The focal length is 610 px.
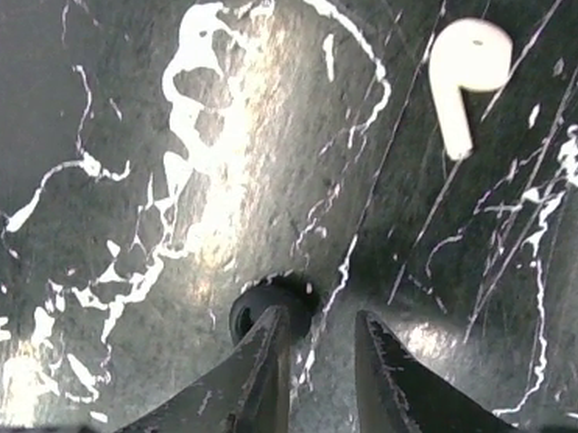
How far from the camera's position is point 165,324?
19.0 cm

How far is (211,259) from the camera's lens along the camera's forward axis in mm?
179

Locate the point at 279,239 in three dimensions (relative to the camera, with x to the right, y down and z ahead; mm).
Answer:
(-2, 6, 171)

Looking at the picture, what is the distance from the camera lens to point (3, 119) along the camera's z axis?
18.8 cm

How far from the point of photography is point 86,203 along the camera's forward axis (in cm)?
18.7

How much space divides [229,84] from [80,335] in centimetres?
9.7

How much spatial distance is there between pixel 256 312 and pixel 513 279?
7.3 cm

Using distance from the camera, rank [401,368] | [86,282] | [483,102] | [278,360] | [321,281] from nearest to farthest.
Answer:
[401,368], [278,360], [483,102], [321,281], [86,282]

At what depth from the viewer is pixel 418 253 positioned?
0.161 m

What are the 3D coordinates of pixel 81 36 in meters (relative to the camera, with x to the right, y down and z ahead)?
(-0.057, -0.050, 0.174)

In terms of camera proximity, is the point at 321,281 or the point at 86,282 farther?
the point at 86,282

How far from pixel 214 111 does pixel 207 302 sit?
0.057 metres

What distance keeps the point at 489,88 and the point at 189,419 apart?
99 mm

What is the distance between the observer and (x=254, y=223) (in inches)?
6.79

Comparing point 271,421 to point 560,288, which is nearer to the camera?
point 271,421

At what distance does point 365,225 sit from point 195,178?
0.163 feet

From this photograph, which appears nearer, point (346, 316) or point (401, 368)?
point (401, 368)

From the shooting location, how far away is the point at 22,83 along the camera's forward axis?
0.601 feet

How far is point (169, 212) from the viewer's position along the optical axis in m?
0.180

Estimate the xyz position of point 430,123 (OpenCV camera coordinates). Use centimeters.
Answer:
(3.5, -2.3, 15.2)

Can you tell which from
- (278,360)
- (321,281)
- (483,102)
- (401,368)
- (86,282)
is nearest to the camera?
(401,368)

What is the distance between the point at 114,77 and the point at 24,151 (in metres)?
0.040

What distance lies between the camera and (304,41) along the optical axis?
6.13 inches
